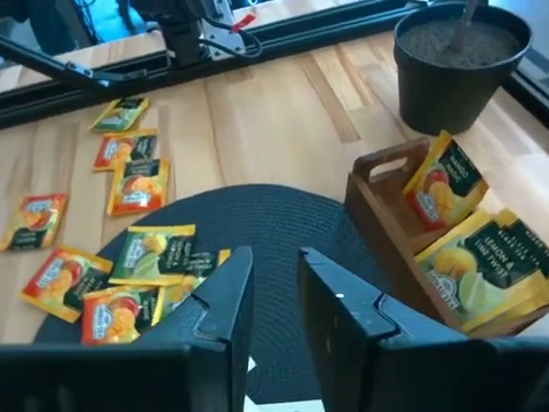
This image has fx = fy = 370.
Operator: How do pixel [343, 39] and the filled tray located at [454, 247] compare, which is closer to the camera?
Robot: the filled tray located at [454, 247]
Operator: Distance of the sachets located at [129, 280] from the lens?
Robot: about 344 mm
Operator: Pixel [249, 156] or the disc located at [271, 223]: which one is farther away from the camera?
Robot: pixel [249, 156]
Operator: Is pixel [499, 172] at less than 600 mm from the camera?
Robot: yes
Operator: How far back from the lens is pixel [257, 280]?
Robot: about 338 mm
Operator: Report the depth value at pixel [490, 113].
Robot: about 442 mm
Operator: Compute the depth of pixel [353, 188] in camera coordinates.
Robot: about 344 mm
